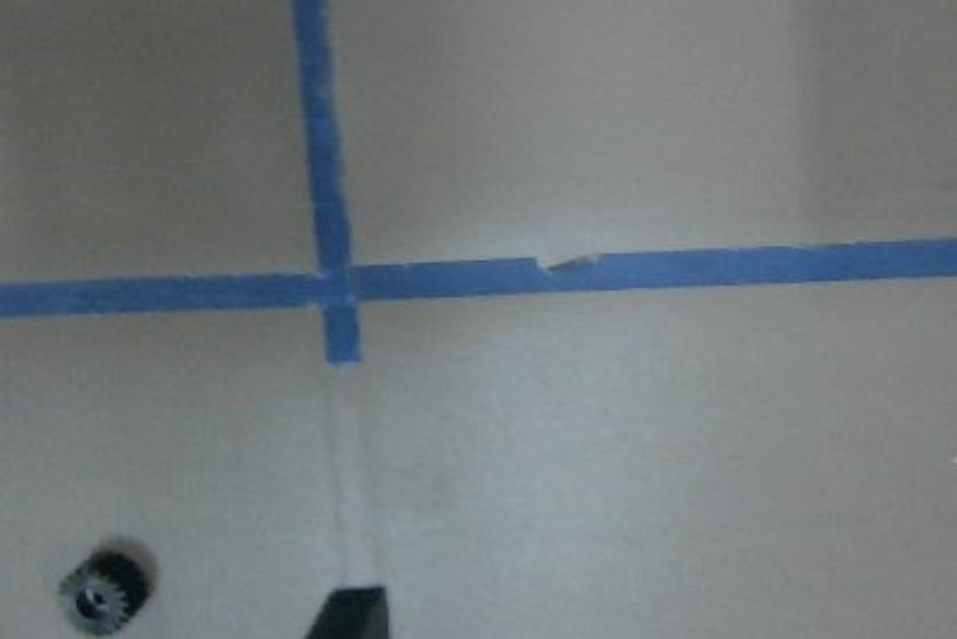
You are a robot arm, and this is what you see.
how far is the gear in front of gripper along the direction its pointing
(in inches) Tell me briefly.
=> 5.5 in along the approach axis.
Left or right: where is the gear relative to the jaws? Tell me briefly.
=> Should be left.
